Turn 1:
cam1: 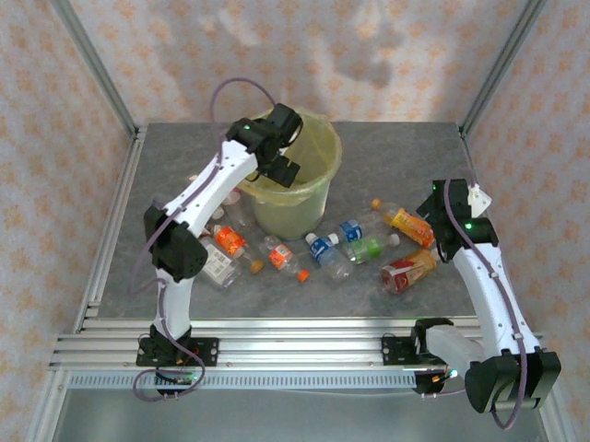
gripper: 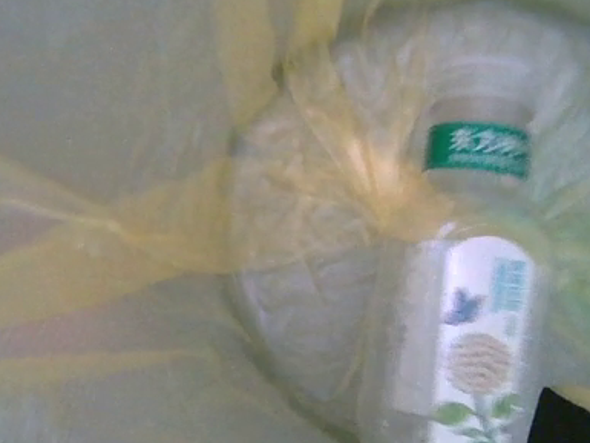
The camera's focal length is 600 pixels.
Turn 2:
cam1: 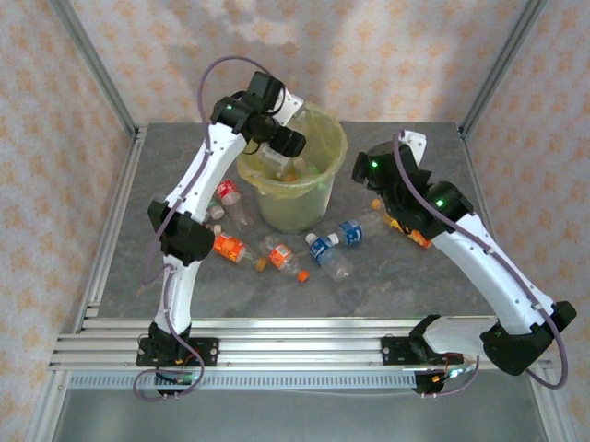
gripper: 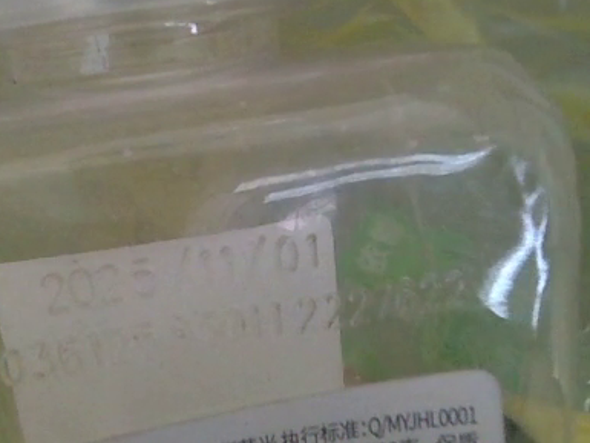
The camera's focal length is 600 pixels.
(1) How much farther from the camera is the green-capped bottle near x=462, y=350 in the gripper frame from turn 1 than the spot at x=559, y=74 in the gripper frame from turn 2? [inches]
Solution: 3.3 inches
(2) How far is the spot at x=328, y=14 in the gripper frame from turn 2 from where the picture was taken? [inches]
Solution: 5.5 inches
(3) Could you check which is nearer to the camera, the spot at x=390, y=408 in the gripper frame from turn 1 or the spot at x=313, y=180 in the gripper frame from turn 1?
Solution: the spot at x=390, y=408 in the gripper frame from turn 1
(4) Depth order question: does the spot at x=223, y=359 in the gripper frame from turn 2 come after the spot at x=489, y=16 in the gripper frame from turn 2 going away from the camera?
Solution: no
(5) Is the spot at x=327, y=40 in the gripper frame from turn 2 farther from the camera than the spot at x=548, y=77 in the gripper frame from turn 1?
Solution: no
